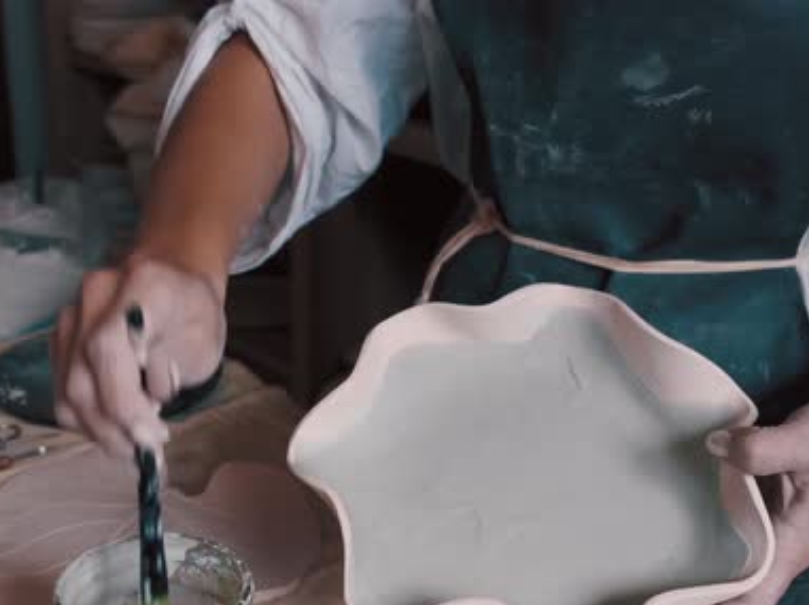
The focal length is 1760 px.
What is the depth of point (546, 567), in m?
0.993
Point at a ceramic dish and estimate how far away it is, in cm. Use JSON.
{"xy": [536, 476], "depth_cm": 104.4}
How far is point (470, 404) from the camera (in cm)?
108.9
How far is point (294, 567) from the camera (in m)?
1.103
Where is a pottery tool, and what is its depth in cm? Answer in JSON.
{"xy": [151, 523], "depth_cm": 94.2}
